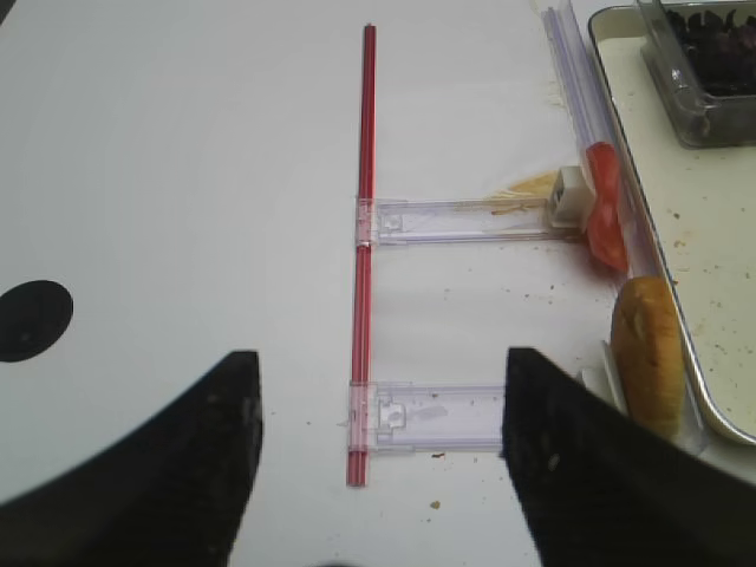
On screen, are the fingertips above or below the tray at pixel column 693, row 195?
Below.
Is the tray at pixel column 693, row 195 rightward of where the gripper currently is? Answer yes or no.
Yes.
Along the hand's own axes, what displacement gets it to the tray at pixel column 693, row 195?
Right by 220 millimetres, down by 38 millimetres, forward by 287 millimetres.
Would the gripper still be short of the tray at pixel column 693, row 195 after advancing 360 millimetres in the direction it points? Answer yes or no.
No.
